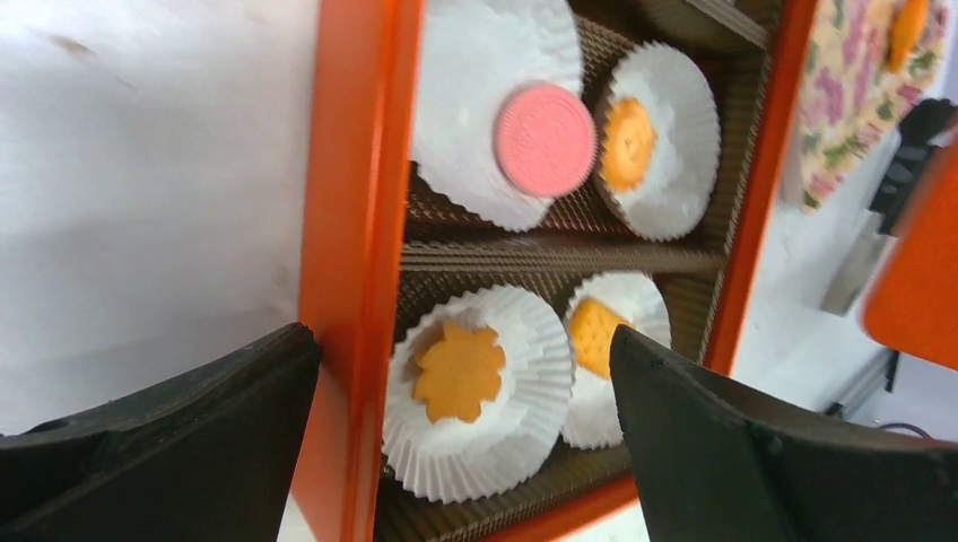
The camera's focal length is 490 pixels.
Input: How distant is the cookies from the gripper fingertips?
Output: That's about 3.4 cm.
